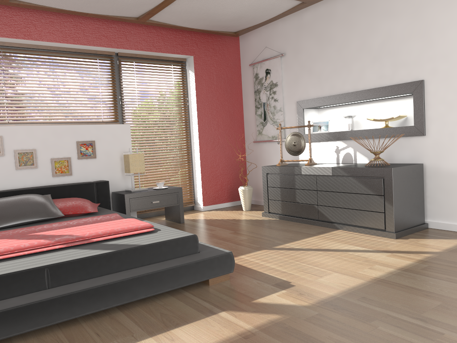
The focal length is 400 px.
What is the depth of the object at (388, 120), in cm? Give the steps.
Opposite edges: (367, 119), (406, 115)
Physical size ≈ 41.3 cm
Apparent size = √((406 − 367)² + (119 − 115)²) = 39 px
Distance = focal length × physical size / apparent size = 400 × 41.3 / 39 = 423.6 cm
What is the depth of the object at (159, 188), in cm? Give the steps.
Opposite edges: (152, 188), (168, 187)
Physical size ≈ 18.6 cm
Apparent size = √((168 − 152)² + (188 − 187)²) = 16 px
Distance = focal length × physical size / apparent size = 400 × 18.6 / 16 = 465.0 cm
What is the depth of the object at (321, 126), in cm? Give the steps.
Opposite edges: (312, 127), (328, 126)
Physical size ≈ 20.0 cm
Apparent size = √((328 − 312)² + (127 − 126)²) = 16 px
Distance = focal length × physical size / apparent size = 400 × 20.0 / 16 = 500.0 cm
